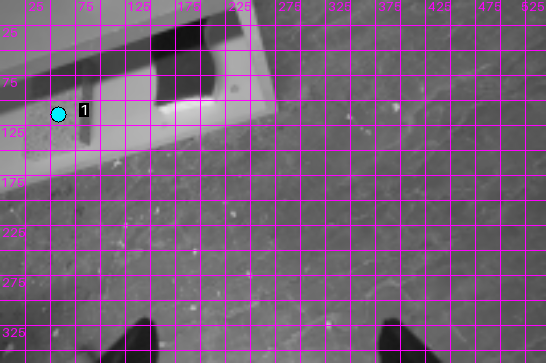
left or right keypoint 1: Left.
